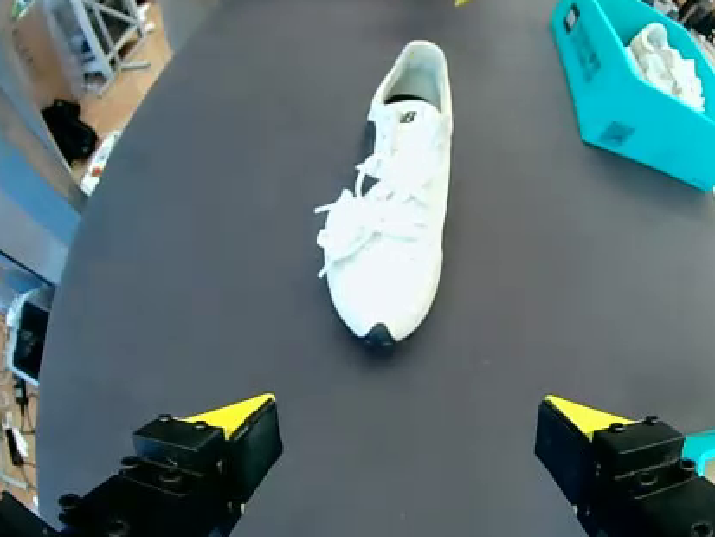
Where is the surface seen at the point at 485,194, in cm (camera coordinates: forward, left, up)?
(38.6, -14.2, 8.4)

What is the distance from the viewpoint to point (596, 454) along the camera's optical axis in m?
0.065

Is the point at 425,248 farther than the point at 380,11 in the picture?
No

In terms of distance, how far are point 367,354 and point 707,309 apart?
48.8 centimetres

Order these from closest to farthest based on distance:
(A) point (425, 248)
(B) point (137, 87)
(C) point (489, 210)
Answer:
(A) point (425, 248)
(C) point (489, 210)
(B) point (137, 87)

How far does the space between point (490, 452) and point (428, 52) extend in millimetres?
398

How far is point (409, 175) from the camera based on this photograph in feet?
0.963

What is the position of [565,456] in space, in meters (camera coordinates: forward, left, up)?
(0.082, -0.057, -0.054)

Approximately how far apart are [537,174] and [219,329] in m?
0.401

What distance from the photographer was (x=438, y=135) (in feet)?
1.003

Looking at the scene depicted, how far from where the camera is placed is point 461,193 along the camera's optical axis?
1.263 ft

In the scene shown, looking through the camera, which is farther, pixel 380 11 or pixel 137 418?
pixel 380 11

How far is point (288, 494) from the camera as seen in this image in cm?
27.9

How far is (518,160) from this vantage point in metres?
0.405

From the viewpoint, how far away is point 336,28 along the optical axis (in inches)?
19.25

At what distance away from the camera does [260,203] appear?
14.80 inches

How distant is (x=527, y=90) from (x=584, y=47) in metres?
0.134

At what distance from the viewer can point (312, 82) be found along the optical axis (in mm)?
441

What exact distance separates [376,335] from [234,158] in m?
0.265

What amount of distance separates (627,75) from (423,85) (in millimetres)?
262

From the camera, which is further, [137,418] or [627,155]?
[627,155]

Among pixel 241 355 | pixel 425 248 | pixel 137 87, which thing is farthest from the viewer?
pixel 137 87

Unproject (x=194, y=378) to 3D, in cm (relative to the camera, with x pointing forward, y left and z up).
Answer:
(31.3, 15.8, -10.3)
